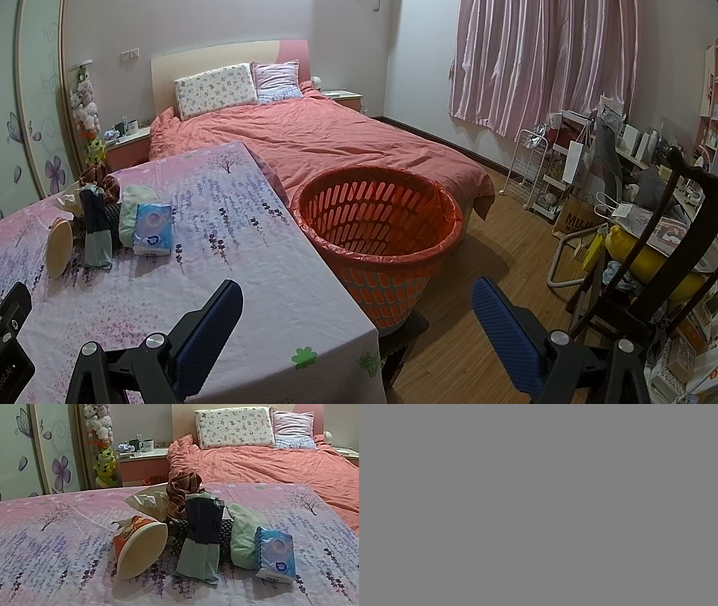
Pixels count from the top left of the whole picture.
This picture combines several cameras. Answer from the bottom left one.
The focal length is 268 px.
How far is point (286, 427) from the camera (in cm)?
213.2
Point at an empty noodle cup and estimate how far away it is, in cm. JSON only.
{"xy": [141, 548], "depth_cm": 33.1}
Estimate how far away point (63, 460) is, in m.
1.831
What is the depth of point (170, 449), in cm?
201.4
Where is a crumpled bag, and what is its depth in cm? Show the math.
Position in the image: (148, 502)
Edges: (130, 506), (168, 502)
Apparent span = √((168 - 130)² + (506 - 502)²) = 38 px
Actual span ≈ 6.1 cm
Depth = focal length · actual span / apparent span = 268 · 6.1 / 38 = 43.0 cm
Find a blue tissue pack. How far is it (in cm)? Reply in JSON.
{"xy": [275, 555], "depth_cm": 32.8}
